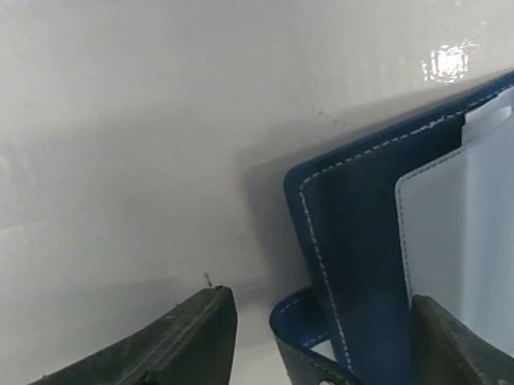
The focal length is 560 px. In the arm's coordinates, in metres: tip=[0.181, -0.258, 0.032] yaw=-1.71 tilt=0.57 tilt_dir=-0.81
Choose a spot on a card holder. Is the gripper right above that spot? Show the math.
Card holder: pixel (506, 168)
Where the gripper would land: (307, 282)
Gap right in the image ≈ 0.066 m
Gap up in the image ≈ 0.025 m
Image right, in the arm's axes = (cos(yaw), sin(yaw)) = (cos(-1.71), sin(-1.71)) = (-0.139, -0.990)
Image up, in the arm's axes = (-sin(yaw), cos(yaw)) = (0.990, -0.139)
Move = gap right × image right + gap up × image up = 0.066 × (-0.139, -0.990) + 0.025 × (0.990, -0.139) = (0.016, -0.069) m
New position = tip + move = (0.181, -0.258) + (0.016, -0.069) = (0.197, -0.327) m
Length of the move = √(0.016² + (-0.069)²) = 0.071 m
Lined up (within 0.02 m)? 0.071 ≥ 0.02, so no
